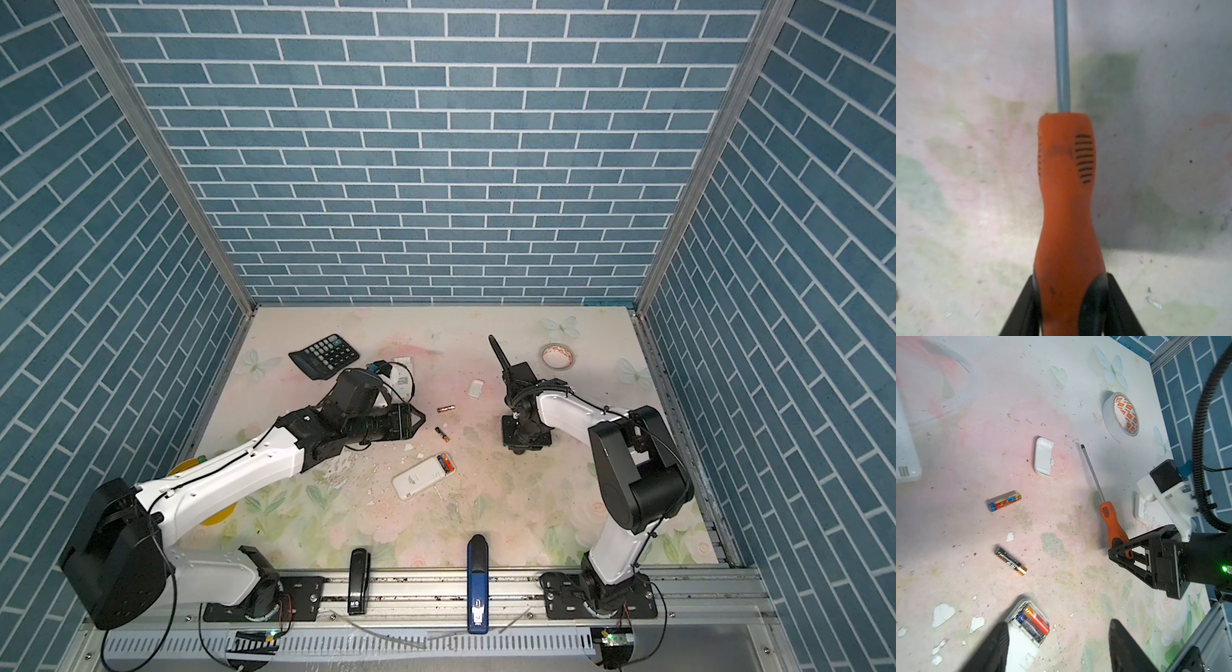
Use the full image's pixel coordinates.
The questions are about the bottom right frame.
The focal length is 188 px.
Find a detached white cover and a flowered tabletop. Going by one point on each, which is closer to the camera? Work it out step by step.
Detached white cover: at (1043, 460), depth ≈ 28.6 cm
Flowered tabletop: at (969, 540), depth ≈ 21.2 cm
Compare the depths: 21.2 < 28.6
Answer: flowered tabletop
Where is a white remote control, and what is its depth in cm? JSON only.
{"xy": [1025, 647], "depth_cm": 22.7}
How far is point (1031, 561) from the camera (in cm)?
24.9
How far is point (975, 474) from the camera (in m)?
0.227
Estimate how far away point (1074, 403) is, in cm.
34.8
